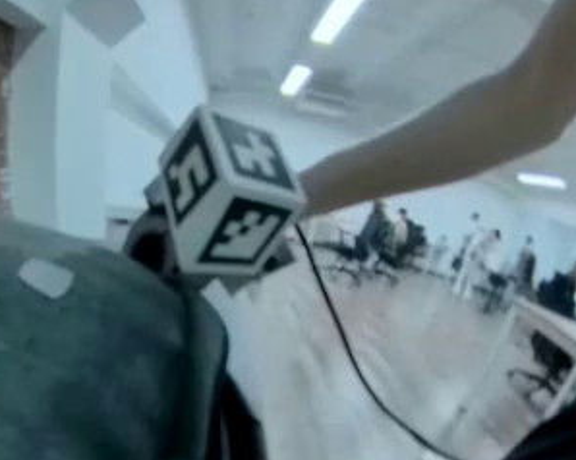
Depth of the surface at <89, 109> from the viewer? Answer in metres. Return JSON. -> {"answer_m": 0.949}
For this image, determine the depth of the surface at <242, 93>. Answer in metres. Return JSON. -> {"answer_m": 5.218}
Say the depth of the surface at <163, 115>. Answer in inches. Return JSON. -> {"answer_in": 89.7}
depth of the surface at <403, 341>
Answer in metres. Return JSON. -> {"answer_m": 2.593}
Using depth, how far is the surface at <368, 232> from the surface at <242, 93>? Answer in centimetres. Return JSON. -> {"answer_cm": 312.6}
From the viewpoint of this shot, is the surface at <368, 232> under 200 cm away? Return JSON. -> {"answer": false}
